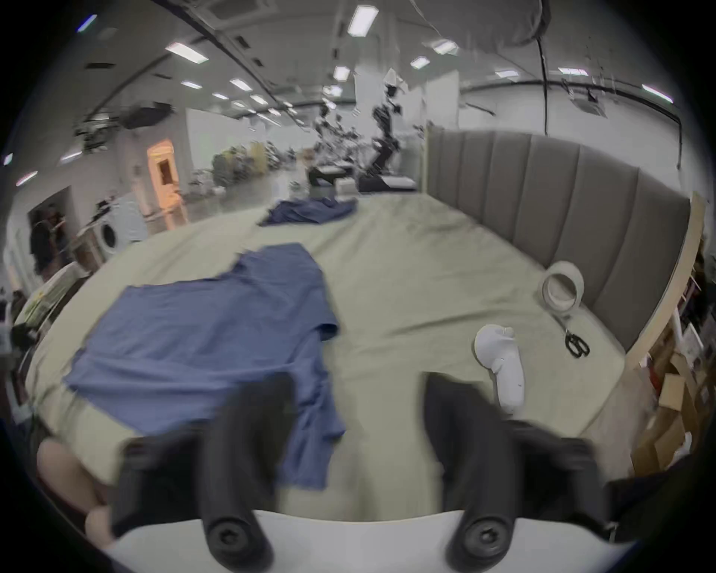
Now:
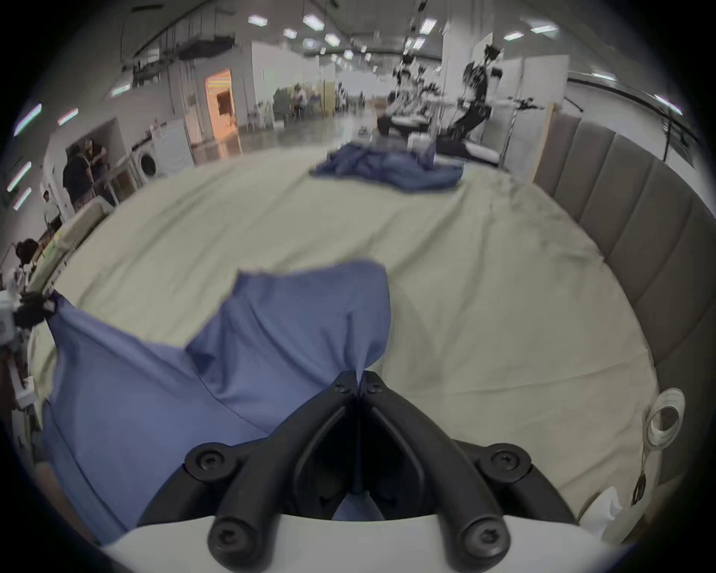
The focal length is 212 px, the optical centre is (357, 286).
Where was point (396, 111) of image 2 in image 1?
[322, 161]
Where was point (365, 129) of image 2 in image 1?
[297, 183]
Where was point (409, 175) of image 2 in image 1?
[320, 213]
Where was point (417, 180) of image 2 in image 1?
[325, 215]
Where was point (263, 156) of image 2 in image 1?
[221, 219]
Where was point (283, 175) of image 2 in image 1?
[241, 228]
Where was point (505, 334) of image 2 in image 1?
[368, 268]
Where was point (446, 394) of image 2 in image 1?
[334, 291]
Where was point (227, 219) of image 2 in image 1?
[213, 256]
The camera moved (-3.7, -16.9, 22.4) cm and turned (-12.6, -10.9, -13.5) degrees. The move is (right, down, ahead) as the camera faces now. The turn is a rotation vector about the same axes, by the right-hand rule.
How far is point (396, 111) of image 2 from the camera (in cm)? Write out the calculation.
Match in image 1: (322, 161)
Lens distortion: too large to triangulate
Depth by eye ≈ 276.4 cm
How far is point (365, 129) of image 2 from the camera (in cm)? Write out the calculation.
Match in image 1: (297, 183)
Lens distortion: too large to triangulate
Depth by eye ≈ 321.4 cm
